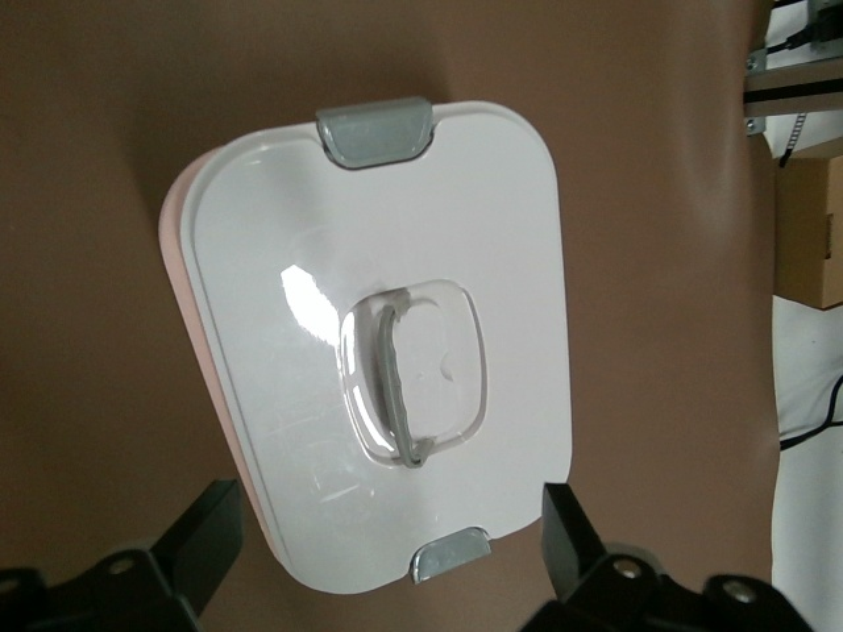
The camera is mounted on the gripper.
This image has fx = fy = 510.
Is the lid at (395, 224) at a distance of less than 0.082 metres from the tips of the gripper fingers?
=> no
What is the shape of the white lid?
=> The white lid is rectangular with rounded corners.
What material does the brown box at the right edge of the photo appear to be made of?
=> It appears to be cardboard.
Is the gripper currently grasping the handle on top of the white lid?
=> No, the gripper is not grasping the handle.
